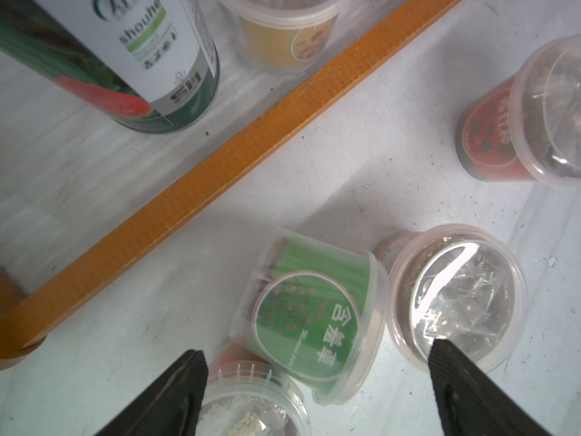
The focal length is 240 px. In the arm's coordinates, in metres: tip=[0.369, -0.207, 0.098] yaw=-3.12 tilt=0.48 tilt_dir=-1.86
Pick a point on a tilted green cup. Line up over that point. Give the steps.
Tilted green cup: pixel (305, 313)
Where the gripper would land: (294, 335)
Error right in the picture ~ 0.005 m
Error up in the picture ~ 0.009 m
Picture right, in the arm's axes = (cos(yaw), sin(yaw)) = (cos(-3.12), sin(-3.12)) = (-1.000, -0.022)
Picture up, in the arm's axes = (-sin(yaw), cos(yaw)) = (0.022, -1.000)
Move = error right * picture right + error up * picture up = 0.005 * (-1.000, -0.022) + 0.009 * (0.022, -1.000) = (-0.005, -0.009) m
Target = tip + move = (0.369, -0.207) + (-0.005, -0.009) = (0.364, -0.216) m
Distance to move = sqrt((-0.005)**2 + (-0.009)**2) = 0.010 m
Already lined up (within 0.02 m)? 0.010 < 0.02, so yes
